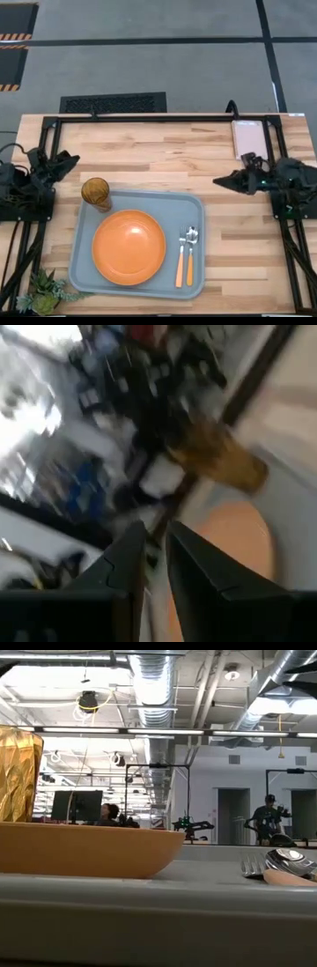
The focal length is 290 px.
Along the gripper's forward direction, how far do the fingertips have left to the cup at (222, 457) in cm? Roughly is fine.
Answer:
approximately 34 centimetres
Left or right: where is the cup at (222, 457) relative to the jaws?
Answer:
right
